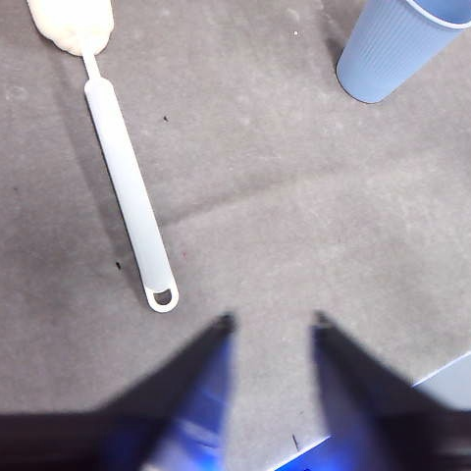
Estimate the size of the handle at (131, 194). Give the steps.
Actual size ≈ 17.0 cm
Endpoints: (95, 74), (167, 311)
Size in the image = √((167 − 95)² + (311 − 74)²) = 248 px
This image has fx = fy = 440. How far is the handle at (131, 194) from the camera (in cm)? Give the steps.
Depth = focal length × actual size / size in the image = 440 × 17.0 / 248 = 30.2 cm
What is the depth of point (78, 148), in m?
0.306
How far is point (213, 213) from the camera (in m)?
0.323
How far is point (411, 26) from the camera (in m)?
0.313
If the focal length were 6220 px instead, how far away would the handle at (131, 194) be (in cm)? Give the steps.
Depth = focal length × actual size / size in the image = 6220 × 17.0 / 248 = 426.4 cm
